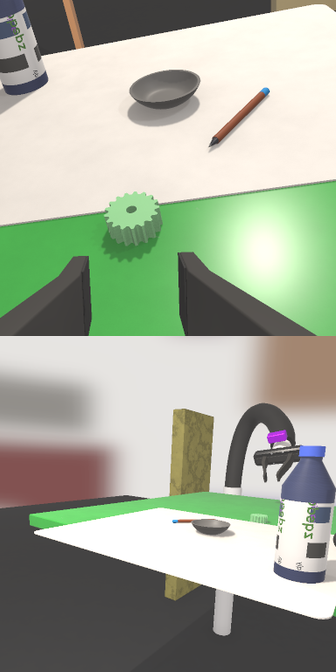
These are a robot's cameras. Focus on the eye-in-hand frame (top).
[request] Does aligning the hand with the bowl located at column 165, row 89 involve moving right? (Y/N)
[reply] Y
[request] How far am I from the gear located at column 133, row 218, measured at the fingertips, in cm?
[reply] 15.7
[request] What's the approach distance from the fingertips to the bowl located at column 165, row 89, in cm?
[reply] 35.7
[request] How far does the hand have to reach forward to get level with the pen located at column 239, row 117, in cm?
[reply] 26.6
